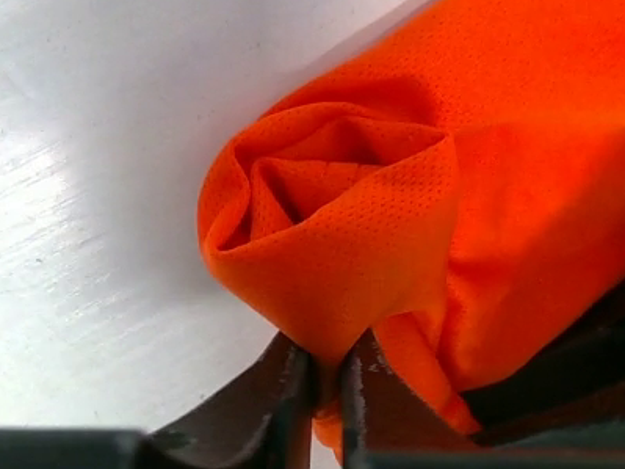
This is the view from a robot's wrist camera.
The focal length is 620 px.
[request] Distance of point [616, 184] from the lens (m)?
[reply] 0.161m.
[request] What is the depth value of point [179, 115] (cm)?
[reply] 13.2cm.
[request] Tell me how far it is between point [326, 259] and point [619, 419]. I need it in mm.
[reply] 82mm.
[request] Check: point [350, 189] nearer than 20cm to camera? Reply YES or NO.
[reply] YES.
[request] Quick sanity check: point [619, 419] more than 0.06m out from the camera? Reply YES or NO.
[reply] YES.
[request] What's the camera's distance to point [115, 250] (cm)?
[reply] 14.4cm.
